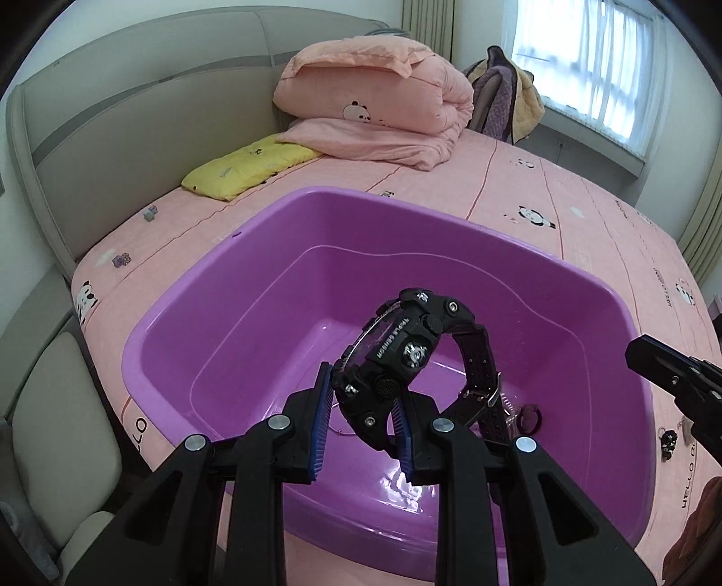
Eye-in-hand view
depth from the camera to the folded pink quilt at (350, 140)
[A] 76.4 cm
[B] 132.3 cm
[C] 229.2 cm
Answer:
A
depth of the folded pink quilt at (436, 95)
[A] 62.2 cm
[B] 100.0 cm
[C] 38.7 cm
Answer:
A
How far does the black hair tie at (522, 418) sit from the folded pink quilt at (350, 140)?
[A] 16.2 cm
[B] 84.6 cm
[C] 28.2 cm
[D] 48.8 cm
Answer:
B
